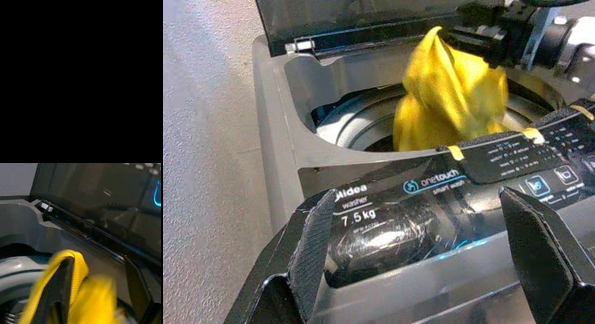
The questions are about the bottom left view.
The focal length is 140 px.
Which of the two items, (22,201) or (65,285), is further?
(22,201)

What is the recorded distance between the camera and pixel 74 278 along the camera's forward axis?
0.109 m

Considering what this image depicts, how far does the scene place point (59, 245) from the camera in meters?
0.263

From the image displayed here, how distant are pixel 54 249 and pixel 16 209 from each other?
0.328 feet

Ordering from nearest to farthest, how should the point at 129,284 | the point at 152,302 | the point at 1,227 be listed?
the point at 152,302 → the point at 129,284 → the point at 1,227

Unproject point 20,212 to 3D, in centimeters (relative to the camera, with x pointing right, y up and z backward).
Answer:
(-11.1, 5.7, -25.5)

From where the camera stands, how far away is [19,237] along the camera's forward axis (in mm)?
284

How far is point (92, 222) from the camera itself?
26.4cm

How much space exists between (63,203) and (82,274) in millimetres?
192

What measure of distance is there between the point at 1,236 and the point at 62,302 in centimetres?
24.9

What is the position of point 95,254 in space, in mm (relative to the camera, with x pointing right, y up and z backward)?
(27, -18, -237)

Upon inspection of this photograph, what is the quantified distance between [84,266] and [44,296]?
0.061 meters

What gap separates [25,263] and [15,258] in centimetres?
2.4

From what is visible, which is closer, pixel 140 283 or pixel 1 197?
pixel 140 283

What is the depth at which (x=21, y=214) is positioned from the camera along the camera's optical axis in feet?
0.842

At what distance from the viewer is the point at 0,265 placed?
0.292 meters

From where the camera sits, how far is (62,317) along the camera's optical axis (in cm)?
7.1

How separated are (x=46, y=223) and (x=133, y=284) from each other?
0.212m

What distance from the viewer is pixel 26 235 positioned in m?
0.279

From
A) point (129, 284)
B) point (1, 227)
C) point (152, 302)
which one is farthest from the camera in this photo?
point (1, 227)

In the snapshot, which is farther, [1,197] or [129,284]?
[1,197]

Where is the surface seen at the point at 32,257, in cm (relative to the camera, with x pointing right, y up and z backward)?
(-10.8, -3.2, -31.4)

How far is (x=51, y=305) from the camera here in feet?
0.209
